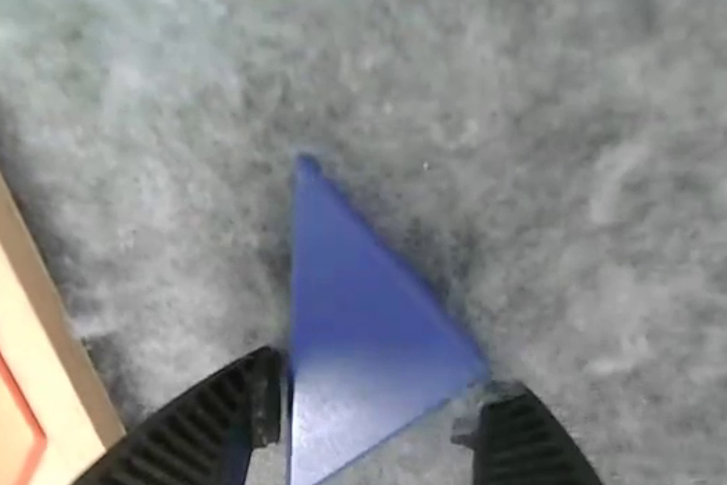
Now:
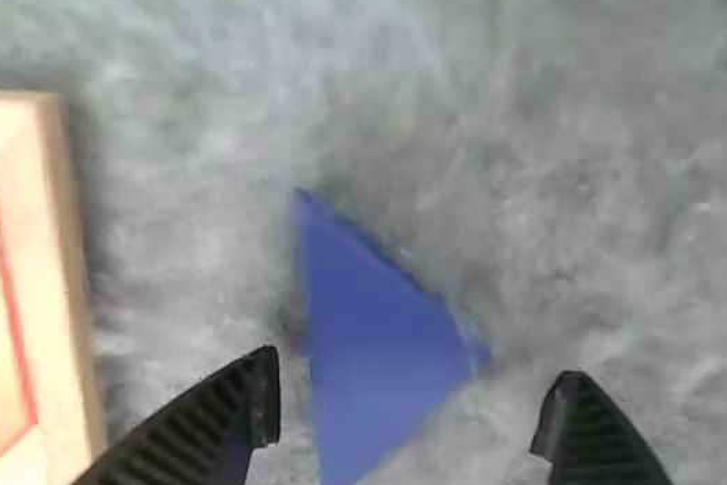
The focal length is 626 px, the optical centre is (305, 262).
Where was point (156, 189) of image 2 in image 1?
[85, 151]
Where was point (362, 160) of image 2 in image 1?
[283, 45]
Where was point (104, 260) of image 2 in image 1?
[59, 243]
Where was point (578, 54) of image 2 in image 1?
out of view
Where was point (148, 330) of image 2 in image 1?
[132, 310]
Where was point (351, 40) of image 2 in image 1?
out of view
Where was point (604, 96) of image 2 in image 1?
out of view
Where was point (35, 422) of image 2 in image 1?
[43, 435]
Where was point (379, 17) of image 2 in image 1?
out of view
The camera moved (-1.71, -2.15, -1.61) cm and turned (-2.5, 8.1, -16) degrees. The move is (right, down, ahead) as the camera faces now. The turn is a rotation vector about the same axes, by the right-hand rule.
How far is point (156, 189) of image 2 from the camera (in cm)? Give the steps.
Match in image 1: (85, 151)
Lens distortion: small
Without the rotation = (85, 151) rotated by (2.5, -8.1, 16) degrees = (25, 42)
Shift in y = 42 − 189 = -147 px
Pixels from centre = 42 − 262 = -220 px
Depth = (focal length × move down − pixels from centre × move ahead) / shift = (626 × (-2.15) − (-220) × (-1.61)) / (-147) = (-1345.9 − 354.2) / (-147) = -1700.1 / (-147) = 11.6 cm
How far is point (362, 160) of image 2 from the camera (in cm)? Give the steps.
Match in image 1: (283, 45)
Lens distortion: small
Without the rotation = (283, 45) rotated by (2.5, -8.1, 16) degrees = (260, 2)
Shift in y = 2 − 160 = -158 px
Pixels from centre = 2 − 262 = -260 px
Depth = (focal length × move down − pixels from centre × move ahead) / shift = (626 × (-2.15) − (-260) × (-1.61)) / (-158) = (-1345.9 − 418.6) / (-158) = -1764.5 / (-158) = 11.2 cm
